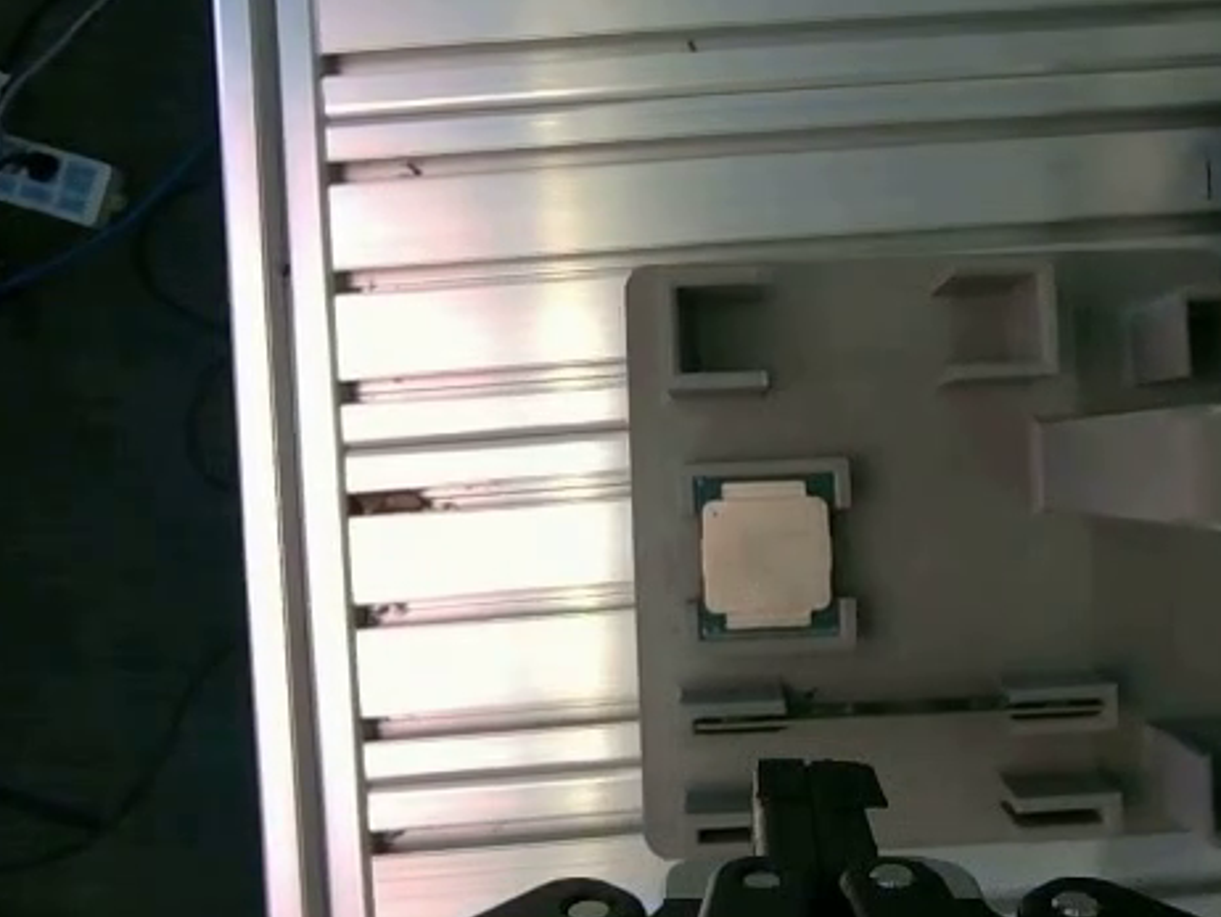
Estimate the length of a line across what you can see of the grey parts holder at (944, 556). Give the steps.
Real span: about 20.2 cm
Edges: (961, 258), (983, 841)
Span in the image = sqrt((983 - 961)^2 + (841 - 258)^2) = 583 px
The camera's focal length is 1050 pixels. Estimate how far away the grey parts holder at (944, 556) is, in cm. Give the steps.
Distance = focal length * real span / span in the image = 1050 * 20.2 / 583 = 36.4 cm
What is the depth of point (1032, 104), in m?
0.382
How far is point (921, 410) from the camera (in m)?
0.369
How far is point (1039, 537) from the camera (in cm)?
36.9
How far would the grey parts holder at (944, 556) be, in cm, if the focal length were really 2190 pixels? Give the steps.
Distance = focal length * real span / span in the image = 2190 * 20.2 / 583 = 75.9 cm
